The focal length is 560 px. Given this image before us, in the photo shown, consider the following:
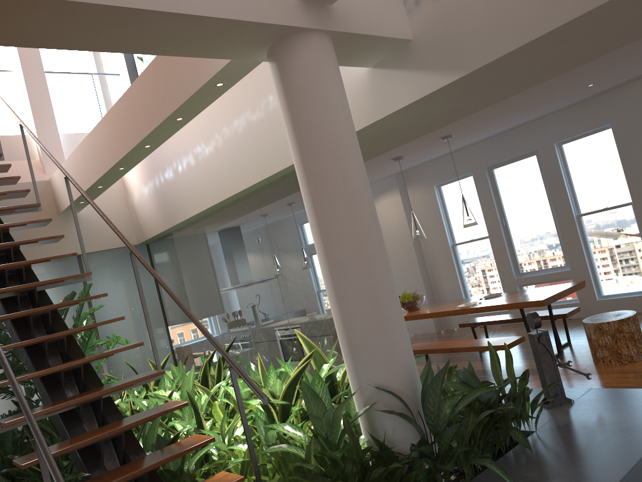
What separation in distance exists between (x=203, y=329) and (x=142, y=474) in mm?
673

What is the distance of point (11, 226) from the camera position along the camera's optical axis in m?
3.91

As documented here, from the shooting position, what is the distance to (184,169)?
5171mm

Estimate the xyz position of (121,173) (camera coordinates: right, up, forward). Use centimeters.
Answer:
(-171, 58, 476)

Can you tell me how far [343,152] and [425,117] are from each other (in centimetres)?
121

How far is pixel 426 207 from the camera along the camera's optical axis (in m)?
9.09

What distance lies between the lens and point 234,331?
5248mm

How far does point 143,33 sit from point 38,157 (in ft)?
14.6

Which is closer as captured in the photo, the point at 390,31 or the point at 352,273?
the point at 352,273

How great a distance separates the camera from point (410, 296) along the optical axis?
22.4 ft

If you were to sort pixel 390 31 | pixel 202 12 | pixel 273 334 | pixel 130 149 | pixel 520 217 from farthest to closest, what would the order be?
pixel 520 217 → pixel 273 334 → pixel 130 149 → pixel 390 31 → pixel 202 12

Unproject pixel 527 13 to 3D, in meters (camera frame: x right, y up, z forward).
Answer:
(0.93, 1.03, 2.51)

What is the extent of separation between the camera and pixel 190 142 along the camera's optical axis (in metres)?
5.00

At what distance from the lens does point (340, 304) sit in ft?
8.36

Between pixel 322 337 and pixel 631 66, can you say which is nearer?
pixel 322 337

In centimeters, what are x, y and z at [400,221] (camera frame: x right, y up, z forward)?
(135, 33, 938)

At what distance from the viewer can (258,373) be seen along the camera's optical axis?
4666 millimetres

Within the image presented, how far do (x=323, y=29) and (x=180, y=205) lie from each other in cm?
314

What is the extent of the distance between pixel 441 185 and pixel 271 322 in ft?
16.5

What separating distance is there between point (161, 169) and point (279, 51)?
3.25 meters

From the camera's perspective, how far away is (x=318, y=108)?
100 inches

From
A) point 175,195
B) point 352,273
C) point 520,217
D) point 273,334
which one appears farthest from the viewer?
point 520,217

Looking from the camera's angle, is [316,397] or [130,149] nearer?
[316,397]
